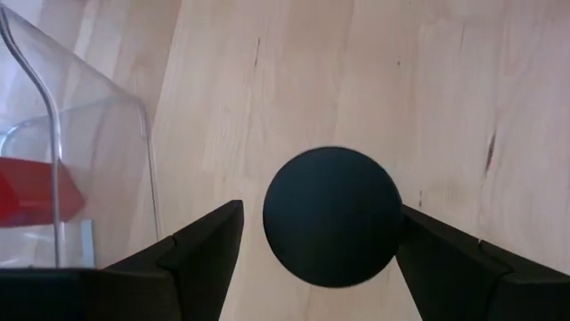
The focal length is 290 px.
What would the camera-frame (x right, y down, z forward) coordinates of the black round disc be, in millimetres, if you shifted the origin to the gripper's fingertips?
(5, -1, -16)

